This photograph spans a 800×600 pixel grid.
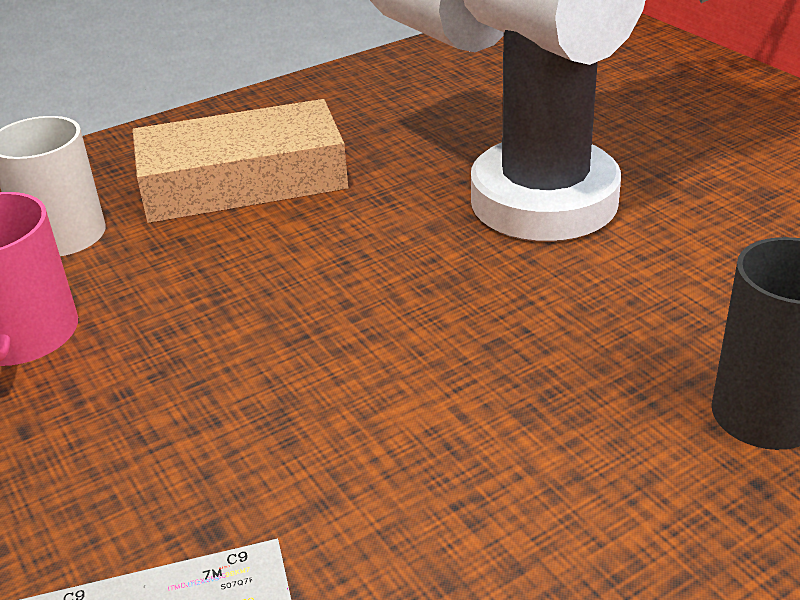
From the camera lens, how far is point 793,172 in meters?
0.883

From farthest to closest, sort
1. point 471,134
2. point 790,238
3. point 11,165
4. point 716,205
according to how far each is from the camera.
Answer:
point 471,134, point 716,205, point 11,165, point 790,238

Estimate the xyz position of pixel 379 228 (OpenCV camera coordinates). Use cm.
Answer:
(-1.7, -5.9, 84.4)

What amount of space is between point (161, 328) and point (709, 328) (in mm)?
395

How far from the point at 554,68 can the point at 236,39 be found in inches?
91.98

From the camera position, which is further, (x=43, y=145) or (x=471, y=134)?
(x=471, y=134)

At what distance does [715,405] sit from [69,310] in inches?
17.91

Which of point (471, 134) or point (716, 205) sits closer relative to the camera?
point (716, 205)

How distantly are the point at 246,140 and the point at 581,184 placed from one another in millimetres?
289

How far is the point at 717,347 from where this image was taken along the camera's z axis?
27.64 inches

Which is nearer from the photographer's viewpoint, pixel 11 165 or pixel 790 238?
pixel 790 238

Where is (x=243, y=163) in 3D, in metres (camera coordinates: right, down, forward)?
(-0.132, -0.115, 0.858)

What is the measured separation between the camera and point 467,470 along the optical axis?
0.622 metres

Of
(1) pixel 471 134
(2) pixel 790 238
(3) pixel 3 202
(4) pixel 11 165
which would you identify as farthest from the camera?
(1) pixel 471 134

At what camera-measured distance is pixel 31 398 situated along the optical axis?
695 mm

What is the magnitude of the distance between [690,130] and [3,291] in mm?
620

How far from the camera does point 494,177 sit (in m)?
0.833

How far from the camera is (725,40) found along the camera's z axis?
109.5 cm

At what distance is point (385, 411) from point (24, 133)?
15.84 inches

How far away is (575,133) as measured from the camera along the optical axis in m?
0.788

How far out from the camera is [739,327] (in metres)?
0.594

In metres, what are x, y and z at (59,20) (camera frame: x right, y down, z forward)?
(-1.044, -0.857, 3.127)

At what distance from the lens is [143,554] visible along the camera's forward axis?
0.582m
